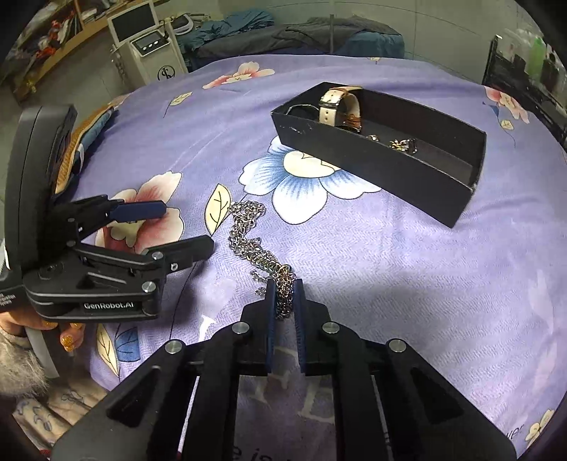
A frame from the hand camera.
So how far away from us is the spot at pixel (148, 122) in this picture?
[1] 347 mm
[2] 1493 mm
[3] 720 mm
[4] 167 mm
1

please estimate depth for the spot at pixel (241, 241)
[1] 164 mm
[2] 105 mm
1

camera to the spot at pixel (204, 259) longer than camera to the spot at pixel (325, 85)?
[1] No
[2] Yes
1

Let me know the depth of the spot at pixel (278, 244).
[1] 523 mm
[2] 286 mm
[3] 156 mm
[4] 958 mm
3

How far is the spot at pixel (148, 122) from the spot at pixel (204, 259)?
[1] 381 mm
[2] 823 mm
1

which one closer to camera, the spot at pixel (231, 63) or the spot at pixel (201, 127)?
[1] the spot at pixel (201, 127)
[2] the spot at pixel (231, 63)
1

